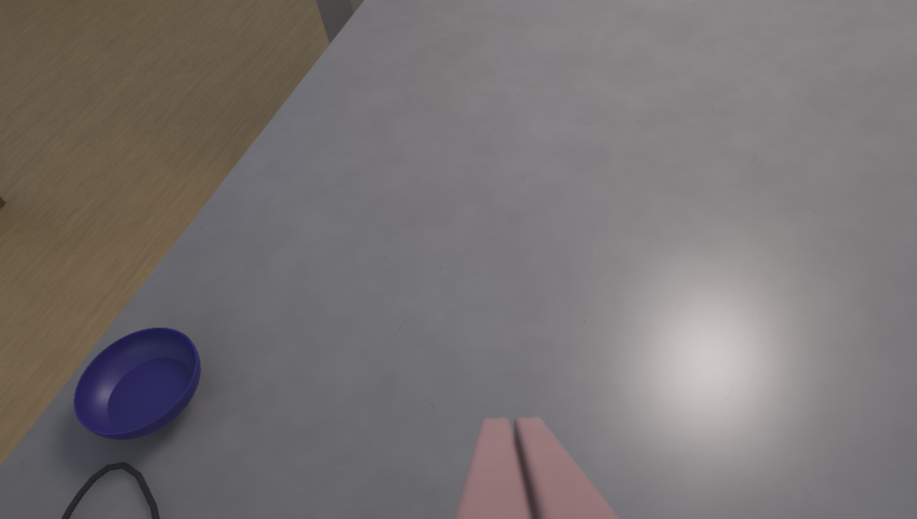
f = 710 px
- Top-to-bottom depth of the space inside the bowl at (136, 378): 0.023 metres
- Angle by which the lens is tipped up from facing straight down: 43°
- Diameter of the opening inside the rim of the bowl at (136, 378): 0.094 metres
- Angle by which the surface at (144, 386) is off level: 0°
